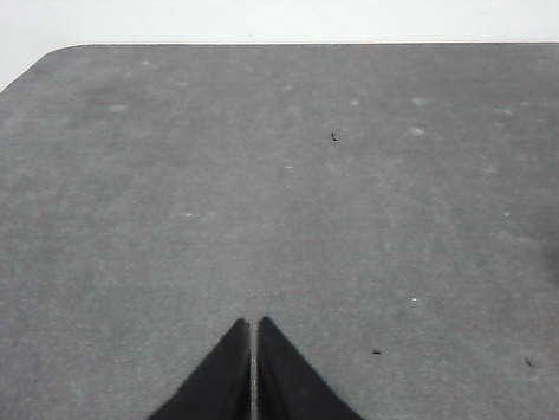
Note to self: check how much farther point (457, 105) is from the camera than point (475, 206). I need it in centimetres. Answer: Approximately 14.9 cm.
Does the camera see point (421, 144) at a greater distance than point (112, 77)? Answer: Nope.
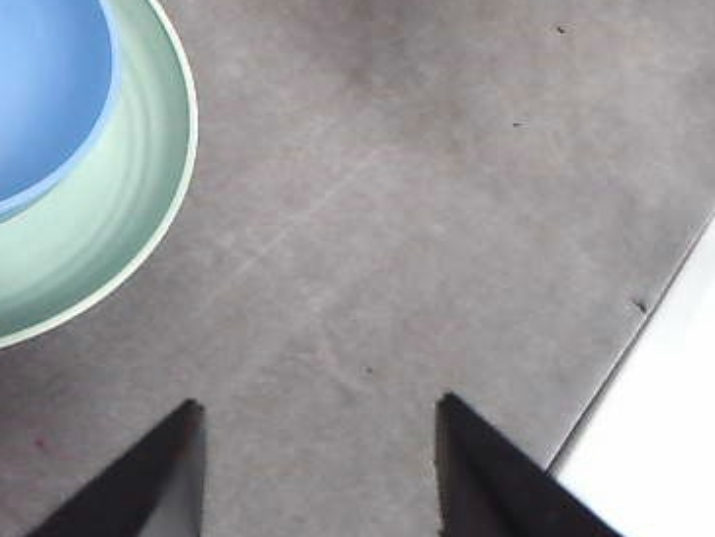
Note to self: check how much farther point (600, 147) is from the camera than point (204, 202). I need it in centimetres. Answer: Approximately 11.0 cm.
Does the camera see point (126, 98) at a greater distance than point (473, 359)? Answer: Nope.
